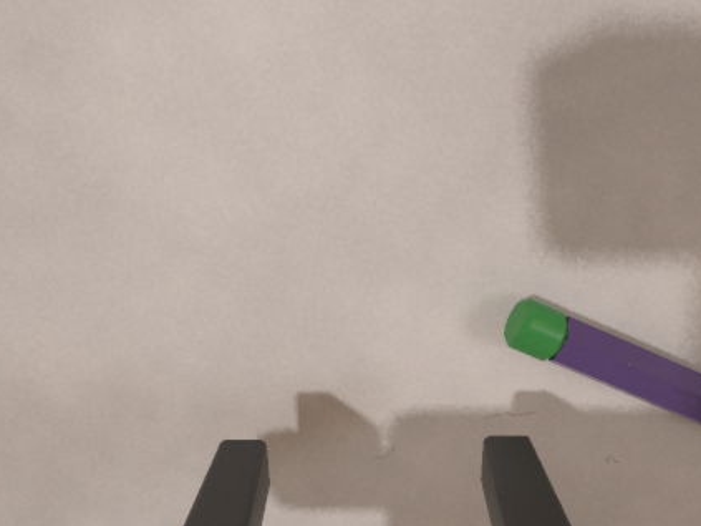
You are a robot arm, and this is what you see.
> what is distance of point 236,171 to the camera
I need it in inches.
About 4.9 inches from the camera.
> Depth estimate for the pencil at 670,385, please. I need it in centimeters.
Maybe 12.6 centimeters.
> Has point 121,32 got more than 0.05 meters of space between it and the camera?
Yes.
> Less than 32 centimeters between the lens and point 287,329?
Yes.
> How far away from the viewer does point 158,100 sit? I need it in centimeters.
Somewhere near 11.9 centimeters.
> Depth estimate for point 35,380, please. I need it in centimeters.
I'd say 14.5 centimeters.
